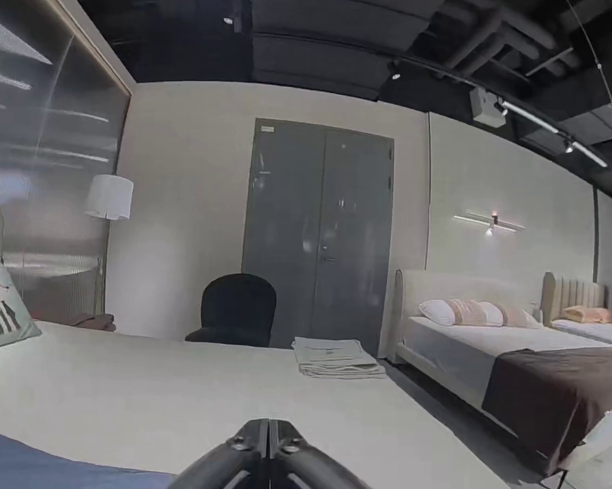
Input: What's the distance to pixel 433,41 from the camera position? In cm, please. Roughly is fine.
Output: 291 cm.
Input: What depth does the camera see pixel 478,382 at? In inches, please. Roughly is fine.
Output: 60 in.
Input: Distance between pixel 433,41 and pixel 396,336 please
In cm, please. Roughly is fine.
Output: 333 cm.
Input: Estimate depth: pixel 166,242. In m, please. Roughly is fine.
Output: 2.62 m.
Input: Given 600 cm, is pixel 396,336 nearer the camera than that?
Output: Yep.
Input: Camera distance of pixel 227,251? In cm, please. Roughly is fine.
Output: 273 cm.
